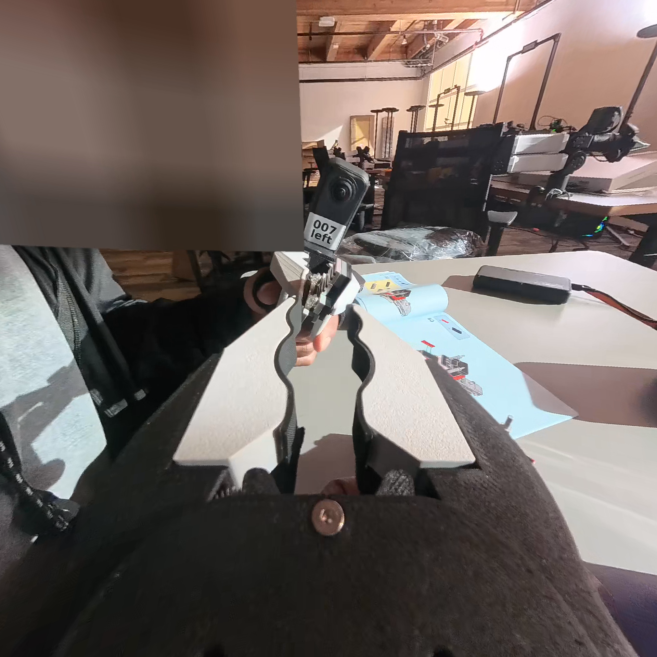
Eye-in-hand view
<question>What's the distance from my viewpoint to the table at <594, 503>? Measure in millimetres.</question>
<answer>189</answer>
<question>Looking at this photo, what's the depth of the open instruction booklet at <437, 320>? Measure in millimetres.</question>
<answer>385</answer>
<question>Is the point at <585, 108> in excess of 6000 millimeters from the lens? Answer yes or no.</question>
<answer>No</answer>
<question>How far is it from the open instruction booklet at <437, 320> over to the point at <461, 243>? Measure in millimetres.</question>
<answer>794</answer>
